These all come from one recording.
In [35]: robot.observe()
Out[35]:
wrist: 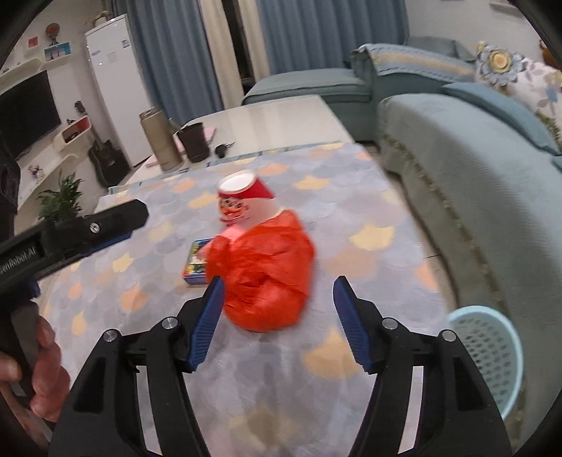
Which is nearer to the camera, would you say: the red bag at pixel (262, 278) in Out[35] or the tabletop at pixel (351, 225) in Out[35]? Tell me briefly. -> Pretty sure it's the red bag.
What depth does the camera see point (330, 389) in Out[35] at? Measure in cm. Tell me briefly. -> Point (330, 389) in Out[35] sits about 14.1 cm away.
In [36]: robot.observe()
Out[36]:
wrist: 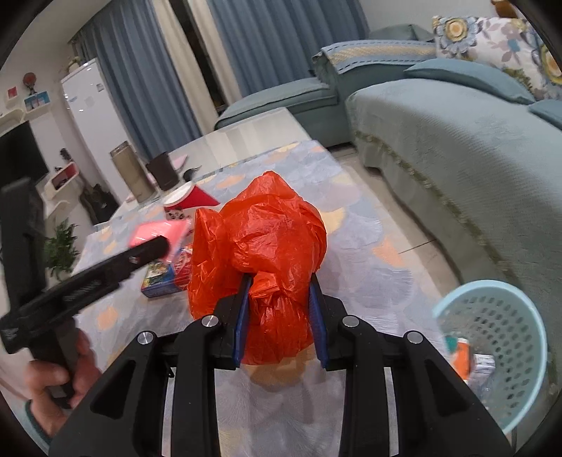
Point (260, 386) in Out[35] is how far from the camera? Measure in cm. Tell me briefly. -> Maybe 15.2 cm.
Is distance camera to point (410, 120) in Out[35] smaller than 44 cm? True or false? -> False.
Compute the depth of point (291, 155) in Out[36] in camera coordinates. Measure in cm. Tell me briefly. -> Approximately 39.7 cm.
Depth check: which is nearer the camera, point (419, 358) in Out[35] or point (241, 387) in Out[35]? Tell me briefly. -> Going with point (419, 358) in Out[35].
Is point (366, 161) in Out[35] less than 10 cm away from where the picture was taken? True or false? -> False.
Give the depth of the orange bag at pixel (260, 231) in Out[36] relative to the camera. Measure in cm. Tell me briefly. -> That's 11.6 cm.
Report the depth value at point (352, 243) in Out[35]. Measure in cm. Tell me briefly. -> 24.8 cm from the camera.
